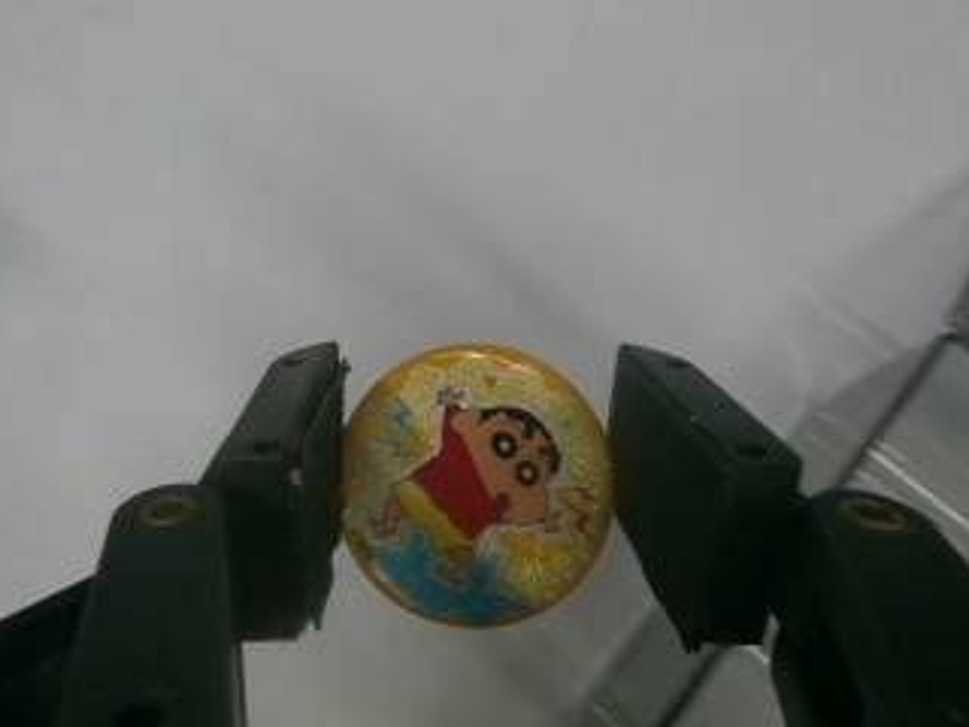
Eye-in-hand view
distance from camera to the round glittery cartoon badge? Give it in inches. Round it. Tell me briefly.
Looks like 3 inches.
